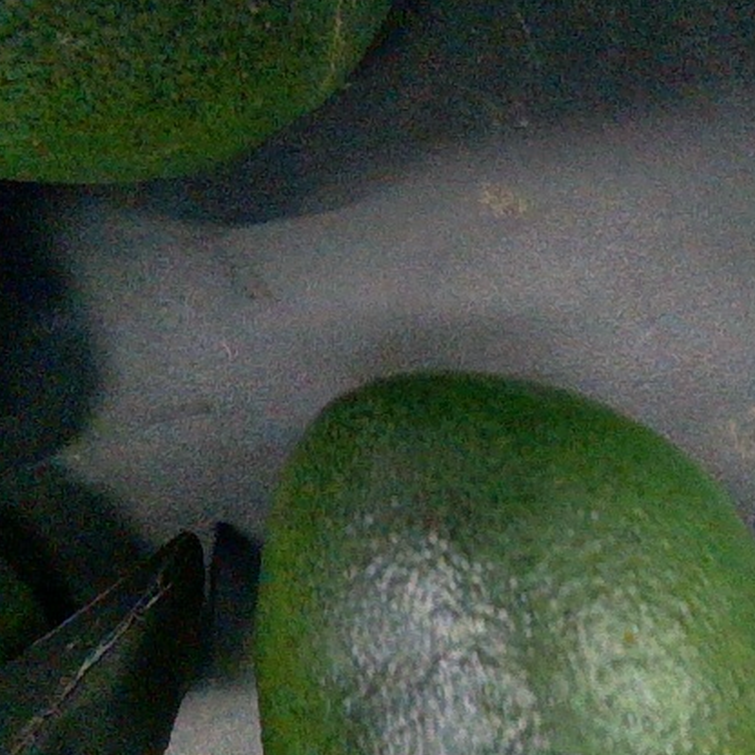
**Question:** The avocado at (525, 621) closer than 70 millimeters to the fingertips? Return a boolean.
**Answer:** True

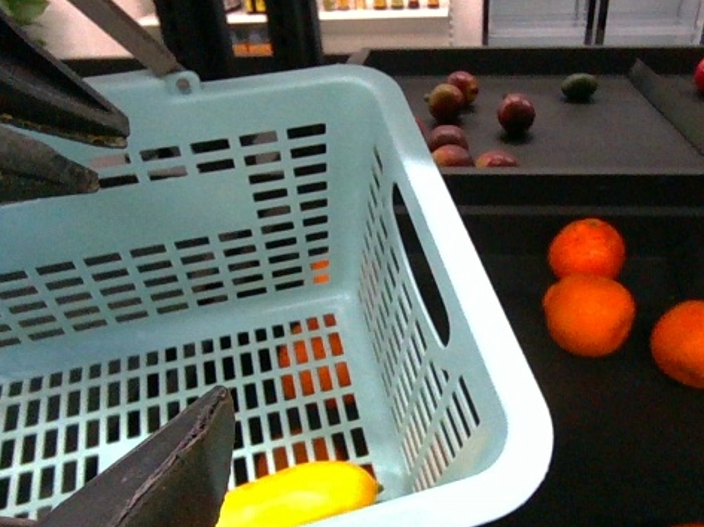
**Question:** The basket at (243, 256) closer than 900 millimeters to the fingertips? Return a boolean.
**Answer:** True

